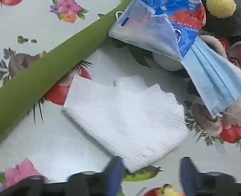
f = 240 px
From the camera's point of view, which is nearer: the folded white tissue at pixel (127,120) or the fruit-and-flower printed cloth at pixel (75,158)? the fruit-and-flower printed cloth
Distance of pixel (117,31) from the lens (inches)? 12.0in
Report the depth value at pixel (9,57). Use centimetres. 26.3cm
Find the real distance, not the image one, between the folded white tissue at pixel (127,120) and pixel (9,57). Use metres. 0.159m
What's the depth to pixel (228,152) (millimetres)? 324mm
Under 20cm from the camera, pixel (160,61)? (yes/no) no
